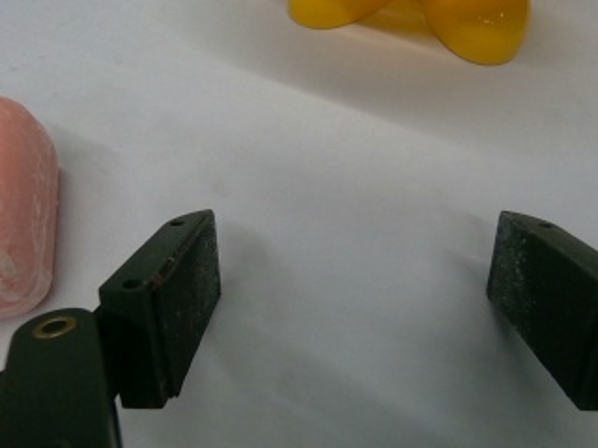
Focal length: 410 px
Compute the depth of the point at (299, 88) in camera coordinates. Measure in mm. Roughly is fine. -> 137 millimetres
What's the camera-distance offset of the point at (111, 79) beyond the point at (131, 379)? Measure in mm. Roughly is fine. -> 78 millimetres
Which is the closer of the two, the point at (270, 40) or the point at (178, 379)? -> The point at (178, 379)
Compute the depth of the point at (320, 370) in camera coordinates. Measure in mm. Roughly is fine. -> 94 millimetres
What depth would a depth sensor at the camera report for the point at (281, 135)? Measure in mm. Roughly is fine. -> 128 millimetres
Between the point at (270, 40) and the point at (131, 379), how far is it? Measure in mm. Roughly is fine. -> 125 millimetres
How distant is the point at (299, 88) from the point at (111, 79)? Measure in mm. Roughly is fine. -> 65 millimetres
